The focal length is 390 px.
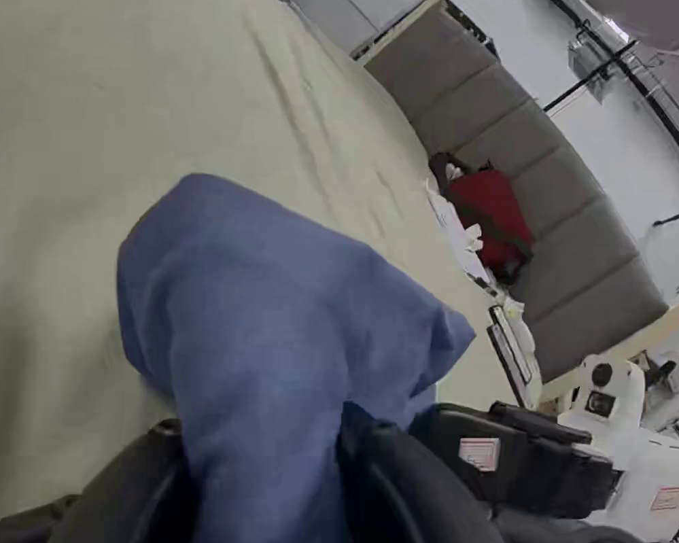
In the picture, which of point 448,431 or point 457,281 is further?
point 457,281

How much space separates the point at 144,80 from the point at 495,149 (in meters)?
0.94

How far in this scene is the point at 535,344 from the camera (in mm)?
860

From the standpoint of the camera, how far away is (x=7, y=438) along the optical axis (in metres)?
0.07

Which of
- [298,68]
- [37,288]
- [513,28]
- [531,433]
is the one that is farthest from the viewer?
[513,28]

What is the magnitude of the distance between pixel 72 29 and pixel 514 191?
965mm

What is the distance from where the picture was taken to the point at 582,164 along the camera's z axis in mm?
838

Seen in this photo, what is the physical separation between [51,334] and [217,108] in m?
0.22

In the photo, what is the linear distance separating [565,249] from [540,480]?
82.2cm

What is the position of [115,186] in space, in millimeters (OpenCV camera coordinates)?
(-99, -37, 148)

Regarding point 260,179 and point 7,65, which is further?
point 260,179

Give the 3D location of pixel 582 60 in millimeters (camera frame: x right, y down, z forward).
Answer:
(4317, -3416, 5192)

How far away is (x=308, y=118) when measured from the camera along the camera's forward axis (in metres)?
0.42

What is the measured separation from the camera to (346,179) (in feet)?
1.33

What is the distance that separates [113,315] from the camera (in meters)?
0.12

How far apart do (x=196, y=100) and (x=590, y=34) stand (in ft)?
25.03

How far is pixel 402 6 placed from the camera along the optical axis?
7.625 ft

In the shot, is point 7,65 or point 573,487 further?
point 573,487

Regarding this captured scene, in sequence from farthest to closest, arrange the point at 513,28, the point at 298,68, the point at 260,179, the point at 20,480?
the point at 513,28 > the point at 298,68 > the point at 260,179 > the point at 20,480

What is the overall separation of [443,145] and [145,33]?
3.032ft

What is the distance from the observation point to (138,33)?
0.726 feet

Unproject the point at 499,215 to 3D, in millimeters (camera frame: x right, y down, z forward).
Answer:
(362, -118, 820)

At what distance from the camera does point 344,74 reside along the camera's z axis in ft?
2.58
